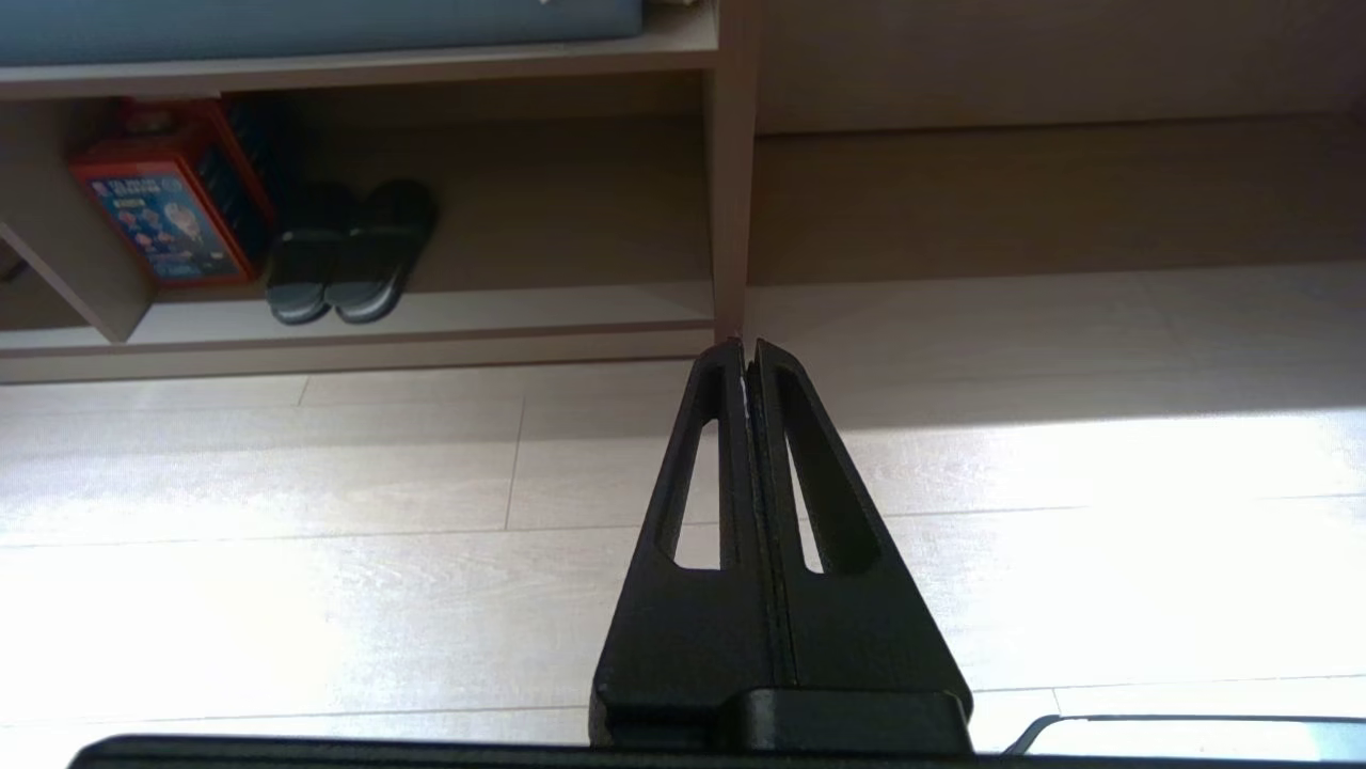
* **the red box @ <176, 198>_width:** 16.8 centimetres.
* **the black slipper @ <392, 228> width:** 10.1 centimetres.
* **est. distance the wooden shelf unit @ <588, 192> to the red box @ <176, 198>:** 53.7 centimetres.
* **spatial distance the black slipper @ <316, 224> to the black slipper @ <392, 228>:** 10.8 centimetres.
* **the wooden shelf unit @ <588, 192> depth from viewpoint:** 107.6 centimetres.
